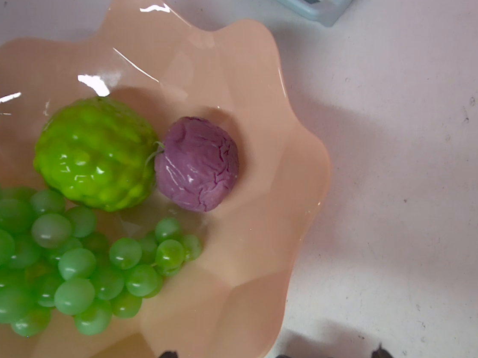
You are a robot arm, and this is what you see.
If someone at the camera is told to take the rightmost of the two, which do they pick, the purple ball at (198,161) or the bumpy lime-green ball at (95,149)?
the purple ball
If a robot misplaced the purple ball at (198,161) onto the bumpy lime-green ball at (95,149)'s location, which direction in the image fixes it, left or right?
right
